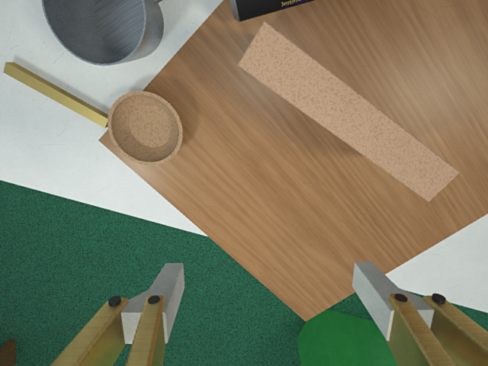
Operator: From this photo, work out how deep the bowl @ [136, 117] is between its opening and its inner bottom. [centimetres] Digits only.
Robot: 1.9
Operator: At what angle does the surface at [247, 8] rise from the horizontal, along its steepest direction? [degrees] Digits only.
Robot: 49
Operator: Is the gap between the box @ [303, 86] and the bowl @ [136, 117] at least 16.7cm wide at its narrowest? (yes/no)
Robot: No
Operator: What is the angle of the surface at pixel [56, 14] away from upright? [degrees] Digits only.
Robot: 4
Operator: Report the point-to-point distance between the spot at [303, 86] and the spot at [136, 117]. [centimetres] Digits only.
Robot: 21.2
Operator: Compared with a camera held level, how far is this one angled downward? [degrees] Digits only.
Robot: 66
